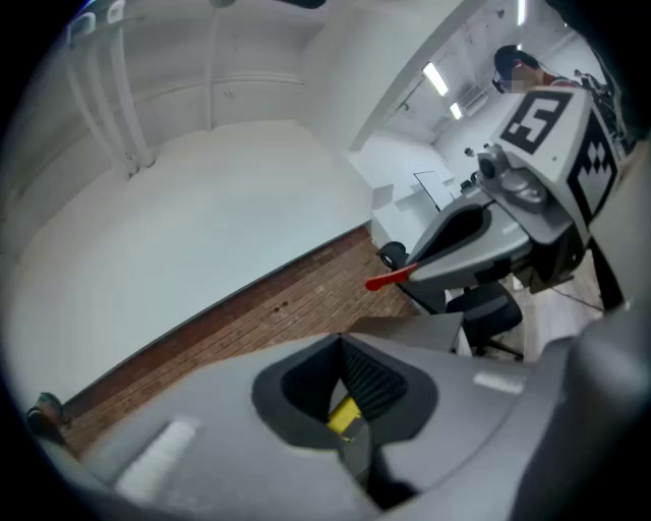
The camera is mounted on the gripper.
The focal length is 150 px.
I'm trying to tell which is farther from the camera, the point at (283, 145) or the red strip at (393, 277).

point at (283, 145)

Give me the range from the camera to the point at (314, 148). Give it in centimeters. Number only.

140.5

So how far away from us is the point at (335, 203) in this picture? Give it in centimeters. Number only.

125.8

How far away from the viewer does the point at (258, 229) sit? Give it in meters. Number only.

0.928

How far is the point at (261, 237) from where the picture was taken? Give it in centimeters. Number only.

92.1

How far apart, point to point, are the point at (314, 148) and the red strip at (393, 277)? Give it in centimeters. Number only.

173.5

